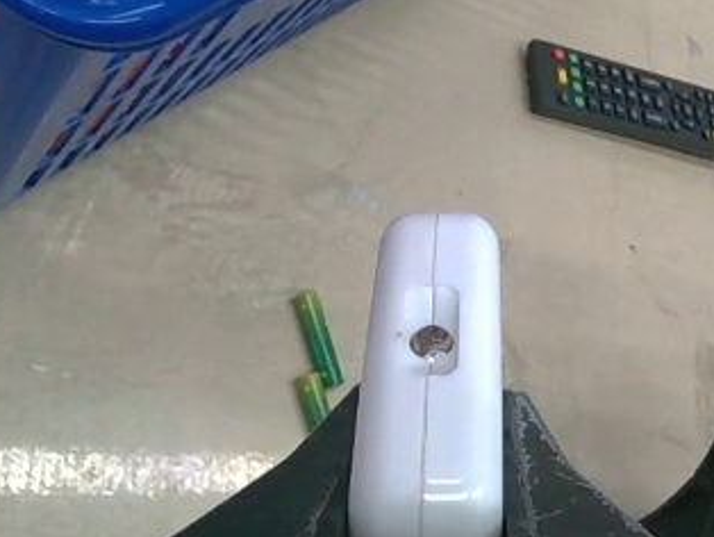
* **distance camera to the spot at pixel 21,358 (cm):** 34.1
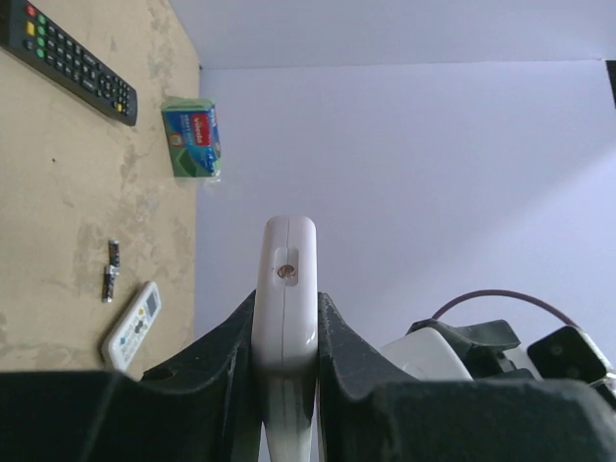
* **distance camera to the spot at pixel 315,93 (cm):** 86.9
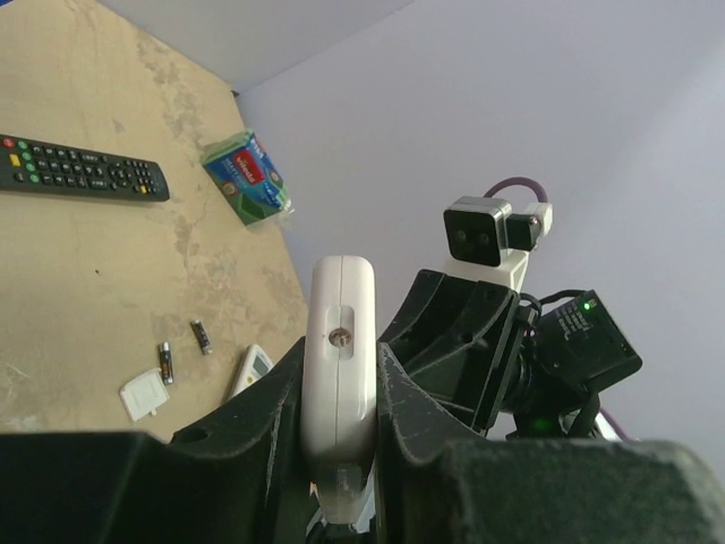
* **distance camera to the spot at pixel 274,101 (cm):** 87.1
